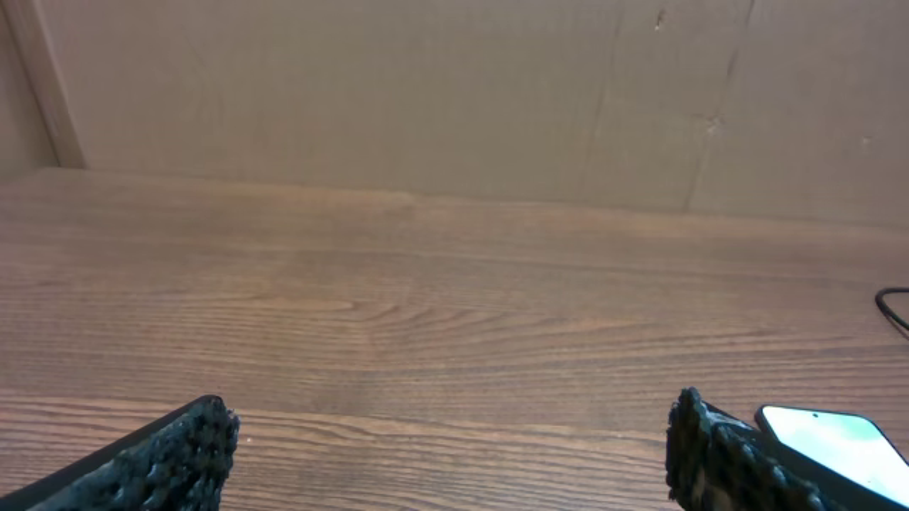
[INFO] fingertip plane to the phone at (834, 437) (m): 0.144
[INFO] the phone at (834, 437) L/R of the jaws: right
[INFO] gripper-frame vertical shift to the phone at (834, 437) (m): down by 0.164
